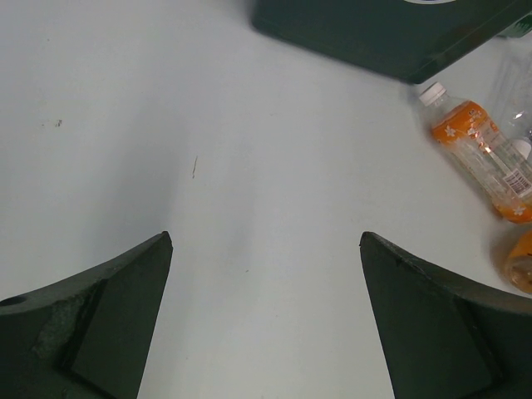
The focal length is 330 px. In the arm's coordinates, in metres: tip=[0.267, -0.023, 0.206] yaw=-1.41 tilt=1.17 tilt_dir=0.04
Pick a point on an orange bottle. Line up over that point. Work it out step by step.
Orange bottle: at (462, 126)
Where the gripper would land: (215, 269)
Gap right in the image ~ 0.297 m
Gap up in the image ~ 0.175 m
Image right, in the arm's axes = (cos(yaw), sin(yaw)) = (cos(-1.41), sin(-1.41)) = (0.160, -0.987)
Image up, in the arm's axes = (-sin(yaw), cos(yaw)) = (0.987, 0.160)
Move = gap right * image right + gap up * image up = 0.297 * (0.160, -0.987) + 0.175 * (0.987, 0.160) = (0.220, -0.265) m
Target = tip + move = (0.267, -0.023) + (0.220, -0.265) = (0.487, -0.288) m
Distance to move = sqrt(0.220**2 + (-0.265)**2) = 0.344 m
Already lined up (within 0.02 m)? 0.344 >= 0.02, so no
